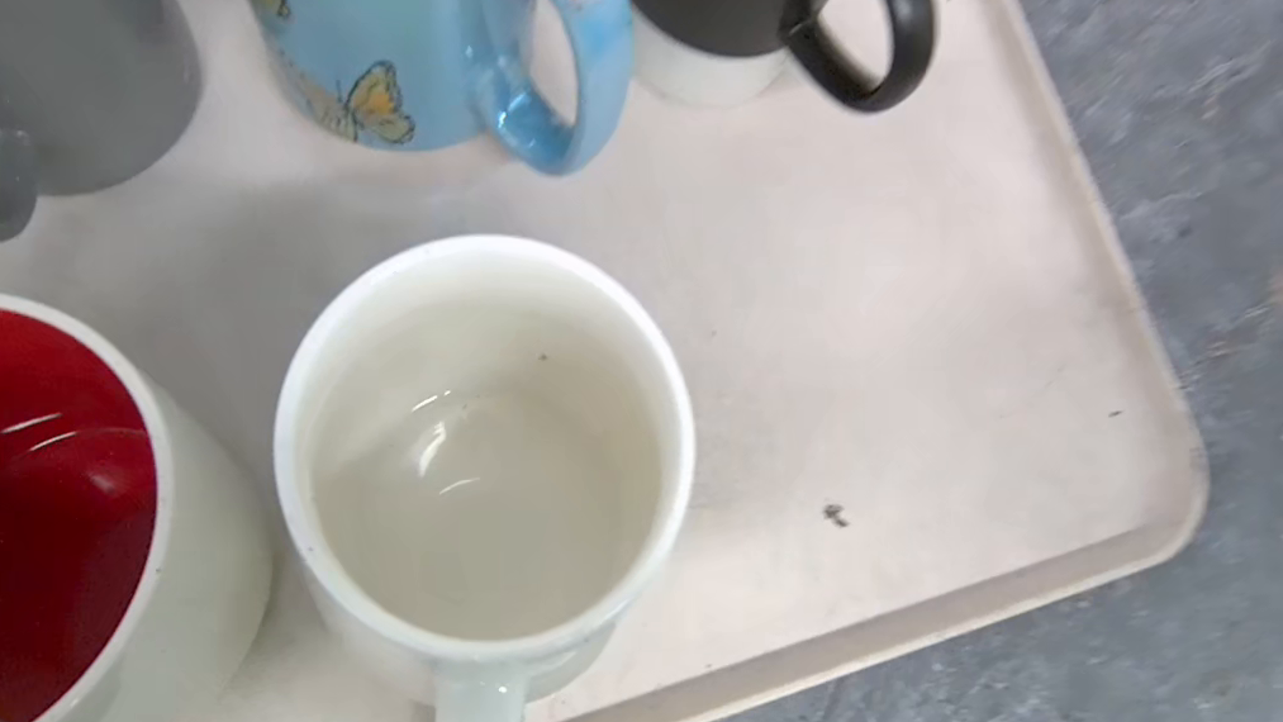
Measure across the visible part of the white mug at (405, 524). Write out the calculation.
Physical size ~ 6.9 cm
Edge pixels: (272, 458), (613, 628)
Size in pixels = sqrt((613 - 272)**2 + (628 - 458)**2) = 381 px
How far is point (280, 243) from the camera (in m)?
0.258
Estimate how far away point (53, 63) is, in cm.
20.6
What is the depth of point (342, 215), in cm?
26.3
